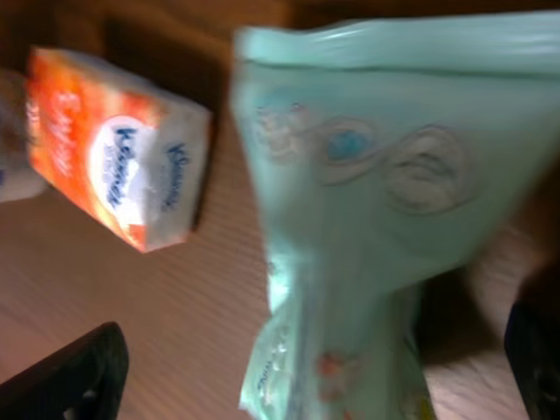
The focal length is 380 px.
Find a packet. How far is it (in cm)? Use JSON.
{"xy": [118, 133], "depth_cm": 11.9}
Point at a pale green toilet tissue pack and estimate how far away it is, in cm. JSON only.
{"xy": [408, 116], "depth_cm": 8.8}
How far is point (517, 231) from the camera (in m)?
0.09
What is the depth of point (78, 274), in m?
0.20
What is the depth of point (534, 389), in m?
0.08
